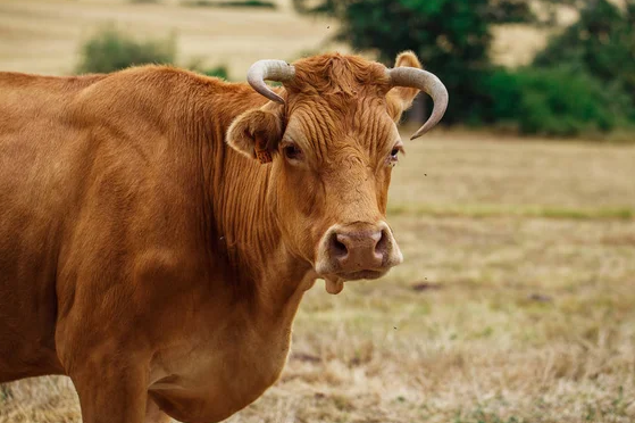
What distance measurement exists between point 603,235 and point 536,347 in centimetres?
751

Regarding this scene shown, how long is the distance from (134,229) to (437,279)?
7.99m

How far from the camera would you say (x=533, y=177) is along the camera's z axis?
2492 cm

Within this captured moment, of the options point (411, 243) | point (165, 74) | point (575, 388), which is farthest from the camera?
point (411, 243)

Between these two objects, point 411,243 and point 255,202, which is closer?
point 255,202

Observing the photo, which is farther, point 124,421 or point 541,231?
point 541,231

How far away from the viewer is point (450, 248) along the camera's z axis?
1455cm

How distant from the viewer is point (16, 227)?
4.97 metres

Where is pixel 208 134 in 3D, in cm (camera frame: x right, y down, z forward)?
(-64, -45, 539)

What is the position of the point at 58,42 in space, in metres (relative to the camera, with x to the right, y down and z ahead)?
(-11.90, -7.75, 42.45)

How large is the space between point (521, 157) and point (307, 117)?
26.7 meters

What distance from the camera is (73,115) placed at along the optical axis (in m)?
5.18

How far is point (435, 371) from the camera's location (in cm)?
805

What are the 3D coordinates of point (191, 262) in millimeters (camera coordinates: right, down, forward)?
(-679, 272, 4972)

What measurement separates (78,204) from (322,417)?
295 centimetres

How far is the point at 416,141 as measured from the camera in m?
35.2

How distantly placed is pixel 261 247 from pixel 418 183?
57.9 ft

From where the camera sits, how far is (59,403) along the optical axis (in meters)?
6.86

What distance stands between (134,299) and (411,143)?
29974 mm

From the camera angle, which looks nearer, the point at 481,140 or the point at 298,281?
the point at 298,281

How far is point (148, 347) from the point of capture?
4.79 m

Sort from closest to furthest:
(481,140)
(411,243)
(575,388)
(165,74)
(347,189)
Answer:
(347,189)
(165,74)
(575,388)
(411,243)
(481,140)

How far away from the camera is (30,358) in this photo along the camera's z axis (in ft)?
16.8
